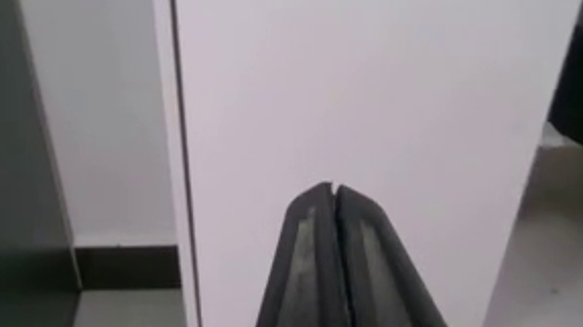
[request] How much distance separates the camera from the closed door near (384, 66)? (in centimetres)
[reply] 42.9 centimetres
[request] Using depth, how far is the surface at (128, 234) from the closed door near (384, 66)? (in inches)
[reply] 19.2 inches
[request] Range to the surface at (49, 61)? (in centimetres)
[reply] 69.8 centimetres
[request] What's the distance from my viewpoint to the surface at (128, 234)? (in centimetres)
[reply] 81.6 centimetres
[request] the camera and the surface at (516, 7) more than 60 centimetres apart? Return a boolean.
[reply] False
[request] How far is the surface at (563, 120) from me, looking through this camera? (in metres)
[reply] 0.554 metres
